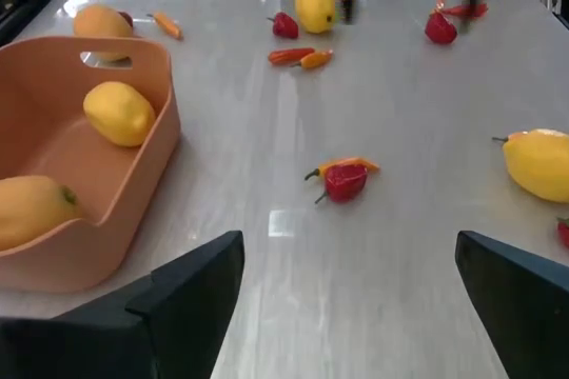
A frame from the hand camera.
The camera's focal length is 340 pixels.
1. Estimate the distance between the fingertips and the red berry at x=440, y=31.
15.4 inches.
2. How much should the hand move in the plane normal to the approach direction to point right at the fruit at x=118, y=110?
7.0 inches to the left / 0.9 inches up.
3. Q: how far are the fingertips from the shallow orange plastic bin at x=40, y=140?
13.3 inches.
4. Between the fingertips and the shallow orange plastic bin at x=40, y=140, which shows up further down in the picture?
The fingertips.
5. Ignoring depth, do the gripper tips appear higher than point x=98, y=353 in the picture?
Yes.
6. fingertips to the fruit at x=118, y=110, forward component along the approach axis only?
7.4 inches.
